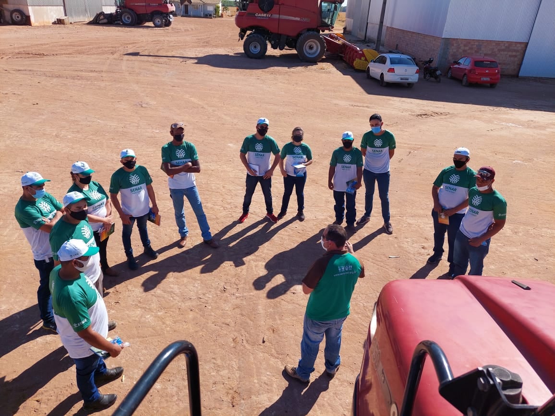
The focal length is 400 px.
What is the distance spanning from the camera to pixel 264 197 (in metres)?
7.91

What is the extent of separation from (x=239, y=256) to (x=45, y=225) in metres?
2.91

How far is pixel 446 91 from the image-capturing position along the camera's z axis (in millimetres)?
19875

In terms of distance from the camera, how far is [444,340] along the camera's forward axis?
7.91ft

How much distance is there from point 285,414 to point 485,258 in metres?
4.59

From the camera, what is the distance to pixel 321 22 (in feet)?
75.6

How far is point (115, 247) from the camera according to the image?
6.63 meters

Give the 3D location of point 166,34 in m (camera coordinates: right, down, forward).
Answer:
(-8.86, -13.85, 31.84)

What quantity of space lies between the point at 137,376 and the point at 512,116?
1683 cm

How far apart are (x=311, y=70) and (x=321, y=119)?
29.1 feet

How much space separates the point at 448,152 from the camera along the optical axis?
37.5 feet

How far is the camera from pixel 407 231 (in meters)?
7.43

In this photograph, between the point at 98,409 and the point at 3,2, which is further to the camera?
the point at 3,2

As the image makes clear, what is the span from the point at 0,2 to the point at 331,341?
39.6 m

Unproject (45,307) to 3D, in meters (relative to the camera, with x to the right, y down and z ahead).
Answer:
(-2.70, 1.16, 4.66)

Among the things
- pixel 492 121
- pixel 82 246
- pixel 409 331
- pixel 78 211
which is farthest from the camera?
pixel 492 121

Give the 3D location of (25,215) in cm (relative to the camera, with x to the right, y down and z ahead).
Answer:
(-273, 8, 433)

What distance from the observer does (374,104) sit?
16.2 meters

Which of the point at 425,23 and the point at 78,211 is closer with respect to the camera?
the point at 78,211

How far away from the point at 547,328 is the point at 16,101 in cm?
1625

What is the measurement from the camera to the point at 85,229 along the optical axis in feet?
13.8

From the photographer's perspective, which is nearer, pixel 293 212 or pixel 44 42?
pixel 293 212

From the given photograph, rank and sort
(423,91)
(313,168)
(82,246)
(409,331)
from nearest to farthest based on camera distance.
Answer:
(409,331)
(82,246)
(313,168)
(423,91)
